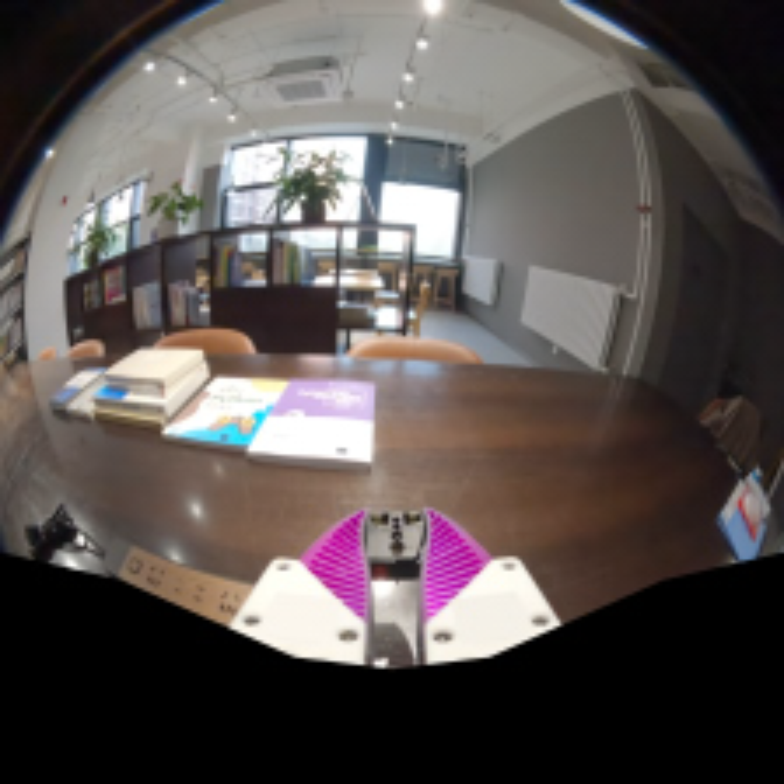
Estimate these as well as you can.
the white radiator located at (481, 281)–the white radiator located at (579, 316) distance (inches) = 108.6
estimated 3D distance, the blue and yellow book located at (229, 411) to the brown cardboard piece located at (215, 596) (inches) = 15.5
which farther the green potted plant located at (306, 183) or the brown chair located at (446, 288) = brown chair
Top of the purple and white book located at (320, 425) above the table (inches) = 0.8
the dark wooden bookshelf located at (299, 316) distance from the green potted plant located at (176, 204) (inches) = 55.7
